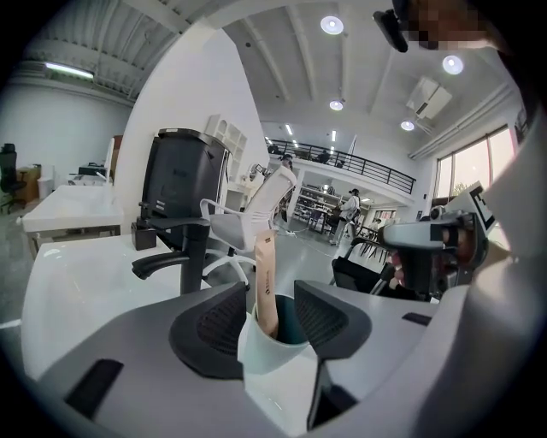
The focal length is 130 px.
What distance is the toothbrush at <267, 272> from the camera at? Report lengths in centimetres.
I'd estimate 12.7 cm.

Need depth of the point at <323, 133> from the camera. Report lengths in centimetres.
Around 547.1 cm.

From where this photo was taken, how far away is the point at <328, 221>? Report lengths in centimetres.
The camera is 433.6 cm from the point at <328, 221>.

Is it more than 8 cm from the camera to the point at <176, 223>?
yes

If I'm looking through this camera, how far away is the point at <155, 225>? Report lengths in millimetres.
Around 110 mm.

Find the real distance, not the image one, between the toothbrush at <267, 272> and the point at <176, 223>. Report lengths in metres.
Around 0.123 m.

